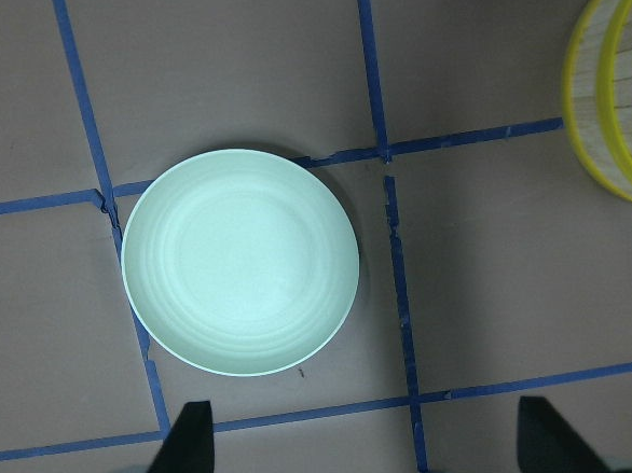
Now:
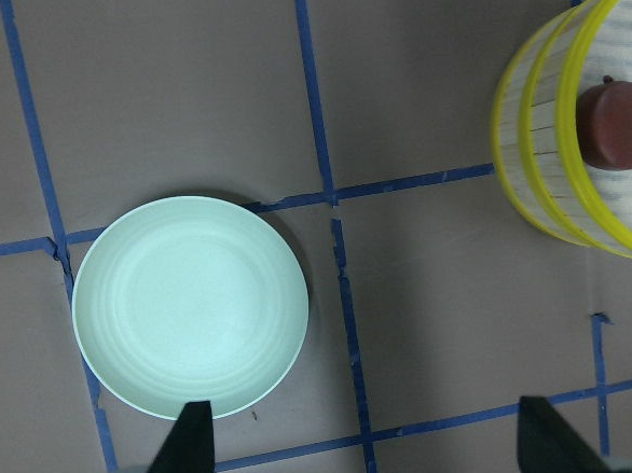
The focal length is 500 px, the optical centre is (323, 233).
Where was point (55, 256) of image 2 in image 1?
[103, 209]
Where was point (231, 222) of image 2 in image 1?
[280, 177]
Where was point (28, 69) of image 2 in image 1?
[72, 14]
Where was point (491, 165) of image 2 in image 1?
[559, 119]
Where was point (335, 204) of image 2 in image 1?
[389, 159]
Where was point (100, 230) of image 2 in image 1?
[148, 182]
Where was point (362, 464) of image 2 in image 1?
[408, 425]
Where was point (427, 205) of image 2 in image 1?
[488, 162]
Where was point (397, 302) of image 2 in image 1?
[450, 264]
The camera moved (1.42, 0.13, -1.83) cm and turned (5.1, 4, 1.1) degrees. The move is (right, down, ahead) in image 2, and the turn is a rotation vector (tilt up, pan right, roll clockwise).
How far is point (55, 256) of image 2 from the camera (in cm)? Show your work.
In image 1: (103, 209)
Lens distortion: small
With the camera's turn undone = (103, 209) rotated by (-5.1, -4, -1.1) degrees = (60, 258)
Shift in x = 60 - 55 = 5 px, too small to triangulate
Estimated depth ≈ 44.3 cm
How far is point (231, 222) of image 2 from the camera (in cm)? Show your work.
In image 1: (280, 177)
Lens distortion: small
With the camera's turn undone = (280, 177) rotated by (-5.1, -4, -1.1) degrees = (244, 223)
Shift in x = 244 - 231 = 13 px
Pixels from centre = 244 - 323 = -79 px
Depth = (focal length · move right - pixels from centre · move ahead) / shift = (500 · 1.42 - (-79) · (-1.83)) / 13 = (710 - 144.57) / 13 = 565.43 / 13 = 43.5 cm
